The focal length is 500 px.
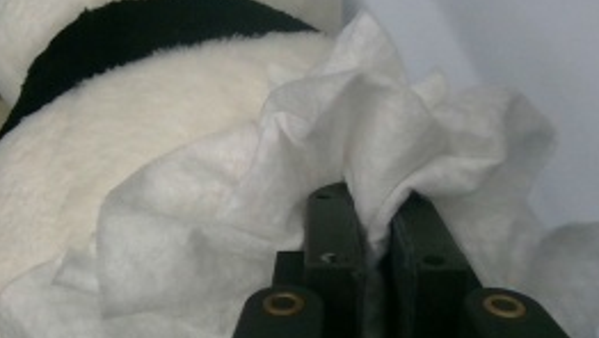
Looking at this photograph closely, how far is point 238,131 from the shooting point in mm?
109

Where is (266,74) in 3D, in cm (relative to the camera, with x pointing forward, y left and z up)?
(13.2, 0.9, 2.5)

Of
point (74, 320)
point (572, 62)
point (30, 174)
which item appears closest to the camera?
point (74, 320)

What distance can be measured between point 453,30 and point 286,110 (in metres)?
0.181

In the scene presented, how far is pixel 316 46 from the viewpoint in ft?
0.484

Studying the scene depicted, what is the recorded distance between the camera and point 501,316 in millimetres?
65

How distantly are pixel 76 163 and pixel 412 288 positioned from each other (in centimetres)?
9.7

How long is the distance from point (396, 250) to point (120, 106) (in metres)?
0.091

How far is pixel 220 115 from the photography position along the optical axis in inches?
4.81

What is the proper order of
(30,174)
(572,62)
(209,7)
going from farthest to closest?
(572,62) > (209,7) > (30,174)

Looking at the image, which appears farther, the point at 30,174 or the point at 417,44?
the point at 417,44

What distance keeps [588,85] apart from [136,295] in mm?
225

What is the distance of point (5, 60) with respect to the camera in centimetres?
17.2

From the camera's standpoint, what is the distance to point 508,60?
24.2 centimetres

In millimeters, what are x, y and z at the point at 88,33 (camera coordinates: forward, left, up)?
(154, 64, 41)

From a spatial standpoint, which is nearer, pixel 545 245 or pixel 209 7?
pixel 545 245

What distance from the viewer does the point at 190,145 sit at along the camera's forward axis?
0.351 ft

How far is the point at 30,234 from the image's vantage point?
127 mm

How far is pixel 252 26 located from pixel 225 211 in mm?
76

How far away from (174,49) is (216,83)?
0.028 meters

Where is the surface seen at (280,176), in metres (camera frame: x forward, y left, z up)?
(0.100, 0.004, -0.002)

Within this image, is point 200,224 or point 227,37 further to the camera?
point 227,37

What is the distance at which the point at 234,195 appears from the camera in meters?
0.097
